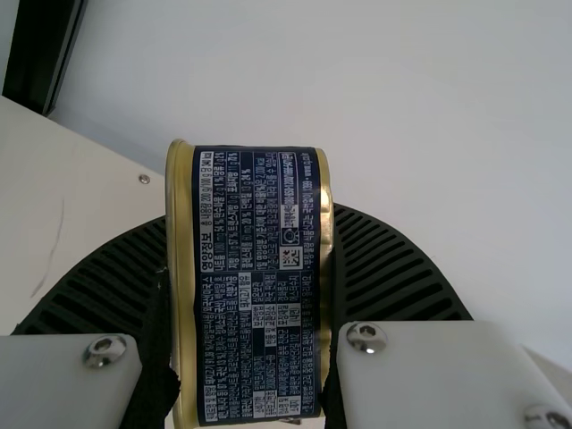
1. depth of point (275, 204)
Roughly 102mm.
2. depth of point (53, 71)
Roughly 371mm.
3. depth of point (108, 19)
Roughly 369mm.
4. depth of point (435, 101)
Roughly 447mm.
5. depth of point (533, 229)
Roughly 543mm.
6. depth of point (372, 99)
Roughly 446mm.
